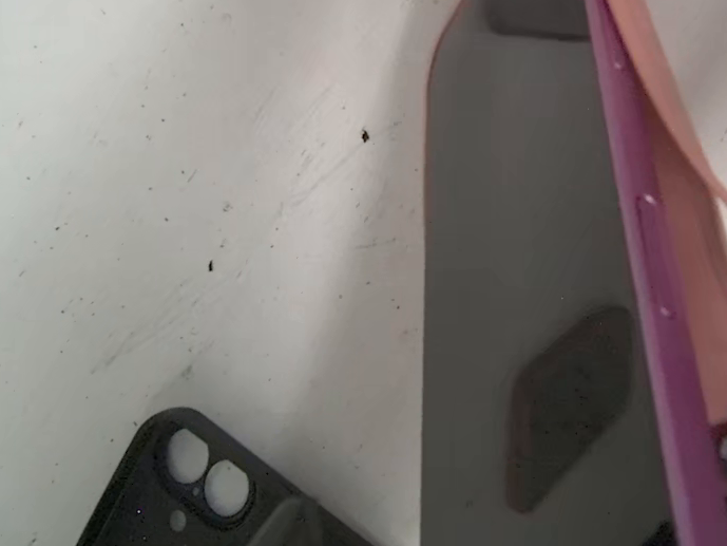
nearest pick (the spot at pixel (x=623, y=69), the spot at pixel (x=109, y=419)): the spot at pixel (x=623, y=69)
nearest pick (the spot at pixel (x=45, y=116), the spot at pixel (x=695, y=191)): the spot at pixel (x=695, y=191)
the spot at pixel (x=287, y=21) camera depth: 26.8 centimeters
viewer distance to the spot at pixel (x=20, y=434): 29.8 centimeters
